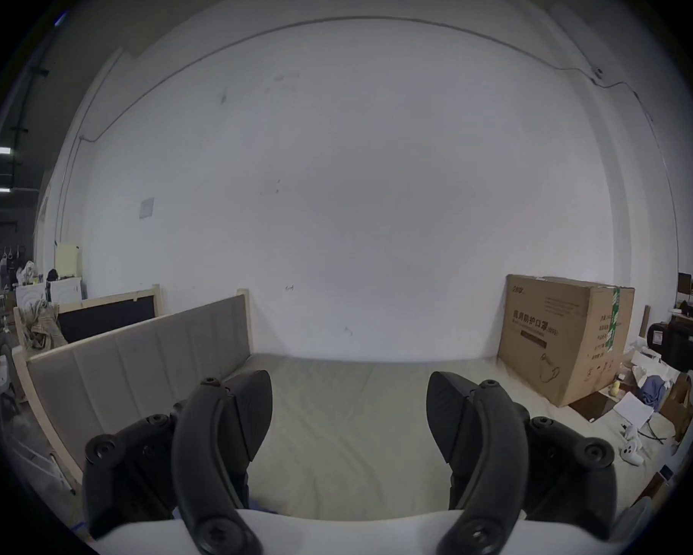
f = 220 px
camera to pixel 251,115 distance pls about 110.1 cm
Give me the range from the camera to pixel 511,193. about 99.1 cm
distance camera pixel 306,433 about 58.2 cm
Distance from pixel 446,240 to pixel 306,433? about 108.8 cm
Could you estimate how far pixel 446,240 is from the camera? about 106.9 cm
the camera and pixel 327,289 less than 300 cm apart? yep
Depth reading at pixel 474,288? about 107.5 cm
I'd like to know the distance between pixel 474,288 and pixel 511,193. about 63.7 cm
